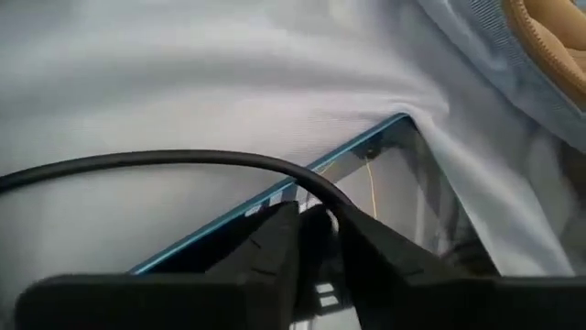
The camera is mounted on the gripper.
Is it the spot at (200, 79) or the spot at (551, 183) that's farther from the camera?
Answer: spot at (551, 183)
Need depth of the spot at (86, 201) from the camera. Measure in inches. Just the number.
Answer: 4
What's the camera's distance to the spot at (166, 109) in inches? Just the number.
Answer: 4
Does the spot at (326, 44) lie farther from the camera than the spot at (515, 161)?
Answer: No.
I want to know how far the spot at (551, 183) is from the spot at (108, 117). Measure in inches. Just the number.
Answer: 8
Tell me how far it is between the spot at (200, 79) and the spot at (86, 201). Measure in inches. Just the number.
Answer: 2
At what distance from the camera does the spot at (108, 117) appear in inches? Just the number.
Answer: 4
